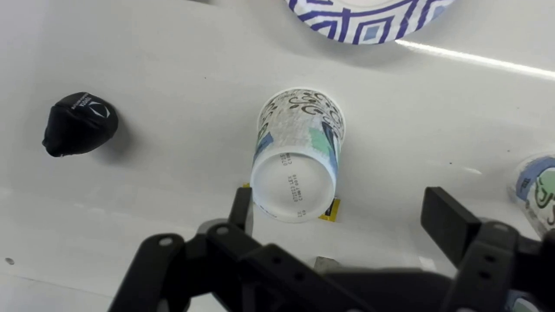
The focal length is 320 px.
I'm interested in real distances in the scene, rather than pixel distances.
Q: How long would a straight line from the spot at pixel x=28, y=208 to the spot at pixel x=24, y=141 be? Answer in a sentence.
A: The estimated distance from the spot at pixel x=24, y=141 to the spot at pixel x=28, y=208 is 105 mm.
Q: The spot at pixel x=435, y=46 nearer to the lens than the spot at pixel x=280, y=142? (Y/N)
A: N.
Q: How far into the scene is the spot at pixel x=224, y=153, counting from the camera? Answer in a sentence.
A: Seen from the camera, the spot at pixel x=224, y=153 lies at a depth of 340 mm.
